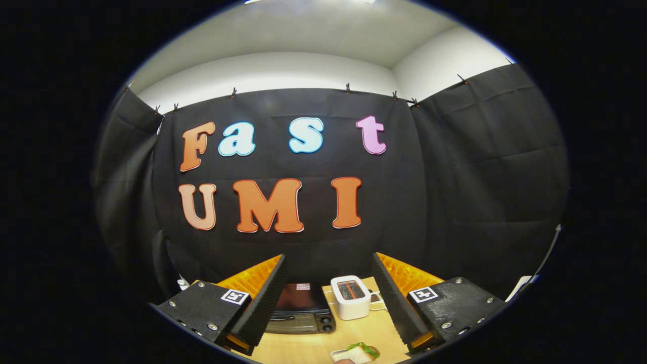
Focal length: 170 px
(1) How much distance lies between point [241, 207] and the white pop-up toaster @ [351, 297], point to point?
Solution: Roughly 0.670 meters
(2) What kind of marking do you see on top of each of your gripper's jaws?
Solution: Each jaw carries a small square black-and-white marker, like a fiducial tag.
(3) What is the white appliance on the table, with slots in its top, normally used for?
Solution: It looks like a toaster, which is normally used for browning slices of bread.
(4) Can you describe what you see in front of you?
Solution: I see a gripper's two jaws reaching over a light wooden table with a white toaster, a dark appliance and a small pale and green item, in front of black cloth with colourful letters spelling "Fast UMI".
